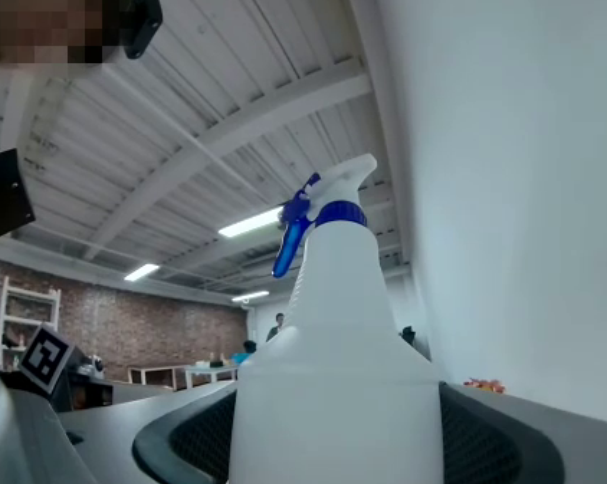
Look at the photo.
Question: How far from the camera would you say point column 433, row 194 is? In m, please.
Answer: 1.337 meters or so.

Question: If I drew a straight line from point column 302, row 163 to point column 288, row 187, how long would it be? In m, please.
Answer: It's about 0.548 meters.

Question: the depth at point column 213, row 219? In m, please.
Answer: It's about 4.108 meters away.

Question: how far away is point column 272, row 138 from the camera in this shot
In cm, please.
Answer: About 259.4 centimeters from the camera.

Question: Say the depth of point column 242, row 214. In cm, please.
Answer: 408.9 centimeters or so.

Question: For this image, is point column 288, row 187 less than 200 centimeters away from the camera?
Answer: nope

